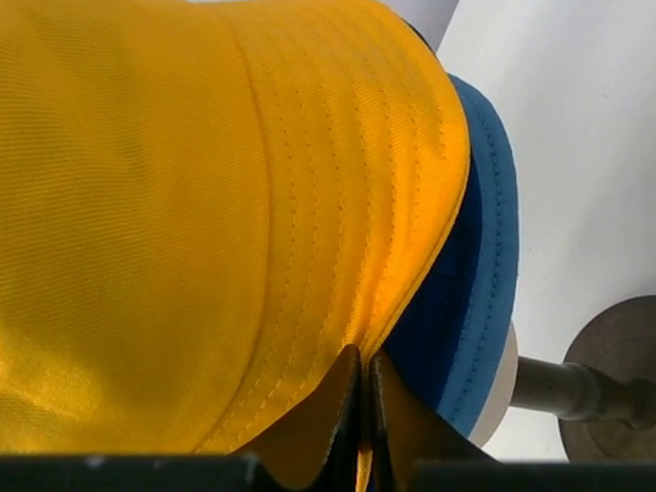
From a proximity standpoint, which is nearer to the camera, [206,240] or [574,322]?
[206,240]

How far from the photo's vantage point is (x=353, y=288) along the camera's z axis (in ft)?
0.468

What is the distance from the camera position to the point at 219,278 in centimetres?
13.9

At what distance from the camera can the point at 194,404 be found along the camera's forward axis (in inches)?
5.52

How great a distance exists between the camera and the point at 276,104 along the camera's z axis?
147mm

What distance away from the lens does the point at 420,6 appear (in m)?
0.788

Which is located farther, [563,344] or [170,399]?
[563,344]

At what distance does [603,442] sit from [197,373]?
13.85 inches

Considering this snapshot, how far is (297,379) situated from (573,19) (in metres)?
0.546

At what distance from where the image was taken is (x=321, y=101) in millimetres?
147

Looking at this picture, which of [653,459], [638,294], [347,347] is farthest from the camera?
[638,294]

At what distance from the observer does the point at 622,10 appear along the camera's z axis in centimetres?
50.1

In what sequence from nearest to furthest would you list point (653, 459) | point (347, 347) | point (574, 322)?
point (347, 347)
point (653, 459)
point (574, 322)

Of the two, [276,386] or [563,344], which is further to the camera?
[563,344]

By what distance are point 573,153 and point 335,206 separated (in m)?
0.435

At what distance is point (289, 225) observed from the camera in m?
0.143

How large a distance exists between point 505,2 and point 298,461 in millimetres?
697

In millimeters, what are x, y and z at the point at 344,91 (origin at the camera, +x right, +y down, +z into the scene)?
(4, -39, 147)

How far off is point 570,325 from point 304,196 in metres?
0.387

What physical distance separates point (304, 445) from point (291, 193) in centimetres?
7.7

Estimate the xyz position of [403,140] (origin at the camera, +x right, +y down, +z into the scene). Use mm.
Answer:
(19, -27, 143)

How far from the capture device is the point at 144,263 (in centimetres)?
13.2

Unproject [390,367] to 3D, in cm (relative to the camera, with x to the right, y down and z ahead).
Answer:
(1.4, 2.6, 12.0)
